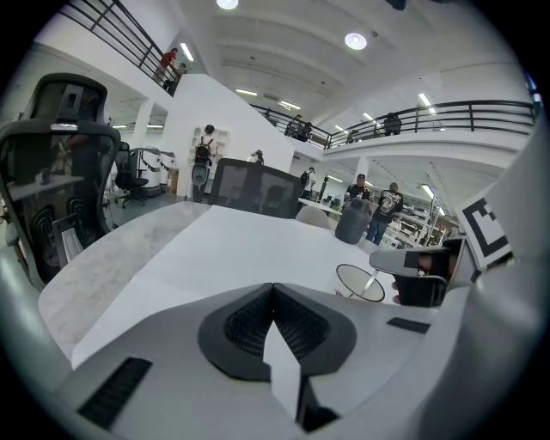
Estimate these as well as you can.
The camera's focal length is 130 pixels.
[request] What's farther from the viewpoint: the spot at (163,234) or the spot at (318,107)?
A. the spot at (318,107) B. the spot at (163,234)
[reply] A.
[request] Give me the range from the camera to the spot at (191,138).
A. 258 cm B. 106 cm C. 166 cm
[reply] A.
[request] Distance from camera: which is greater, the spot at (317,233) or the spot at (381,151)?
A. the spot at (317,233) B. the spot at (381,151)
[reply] B.
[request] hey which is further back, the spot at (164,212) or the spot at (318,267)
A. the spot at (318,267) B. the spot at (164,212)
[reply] B.
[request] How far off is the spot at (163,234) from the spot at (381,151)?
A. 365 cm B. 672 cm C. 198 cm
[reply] A.
